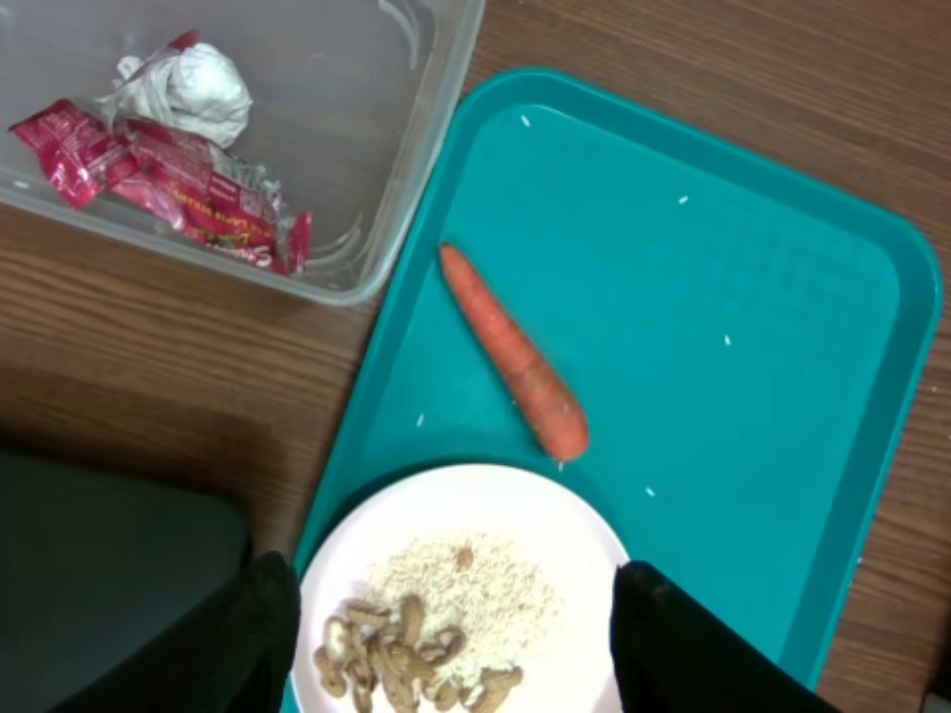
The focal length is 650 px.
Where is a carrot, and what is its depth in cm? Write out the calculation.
Position in the image: (516, 357)
Edge pixels: (453, 247), (579, 456)
Size in pixels = sqrt((579 - 453)^2 + (456 - 247)^2) = 244 px
True size: about 12.7 cm
Depth = focal length * true size / size in pixels = 650 * 12.7 / 244 = 33.8 cm
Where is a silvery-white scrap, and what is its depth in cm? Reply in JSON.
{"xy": [189, 86], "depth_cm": 28.2}
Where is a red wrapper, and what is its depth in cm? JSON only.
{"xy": [161, 175], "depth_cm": 29.5}
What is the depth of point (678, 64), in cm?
36.1
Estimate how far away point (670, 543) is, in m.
0.365
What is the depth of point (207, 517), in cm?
33.0
